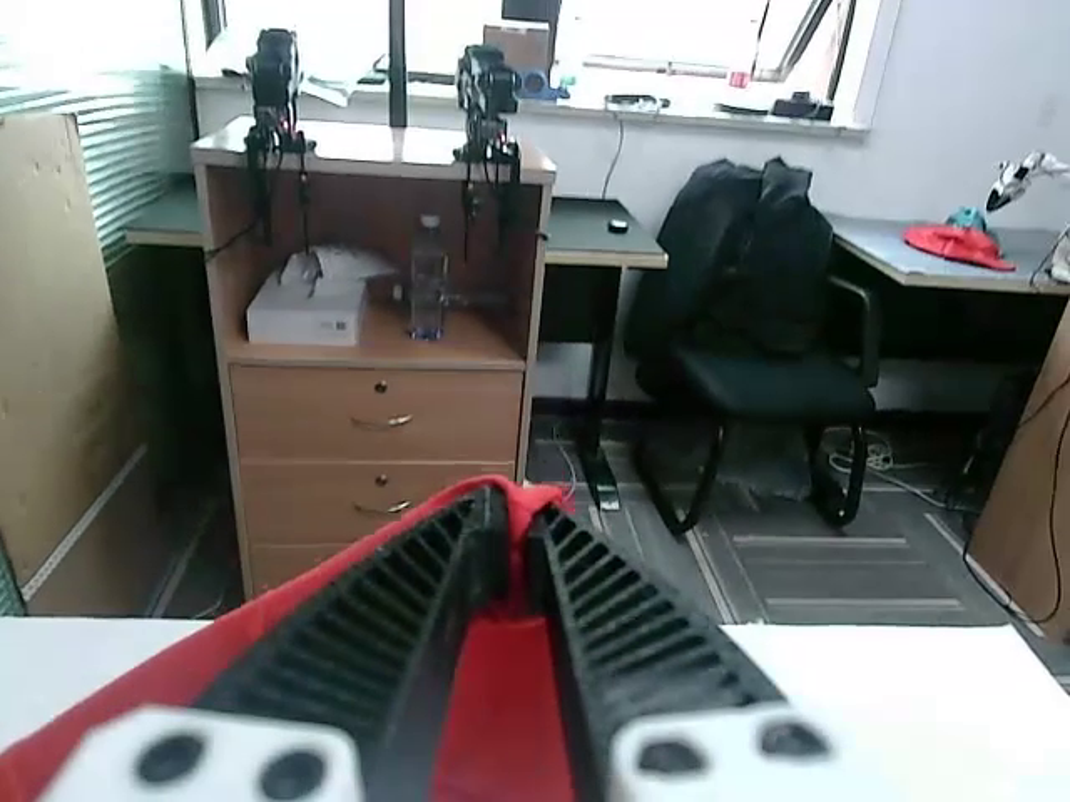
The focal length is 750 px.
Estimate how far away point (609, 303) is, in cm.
214.1
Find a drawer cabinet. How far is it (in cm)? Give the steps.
Location: (377, 443)
Endpoints: (235, 415), (518, 420)
Span in pixels = sqrt((518 - 235)^2 + (420 - 415)^2) = 283 px
Actual span: about 53.3 cm
Distance = focal length * actual span / span in pixels = 750 * 53.3 / 283 = 141.3 cm
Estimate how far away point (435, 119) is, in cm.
206.4
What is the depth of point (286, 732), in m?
0.074
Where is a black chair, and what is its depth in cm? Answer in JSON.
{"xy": [759, 365], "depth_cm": 202.8}
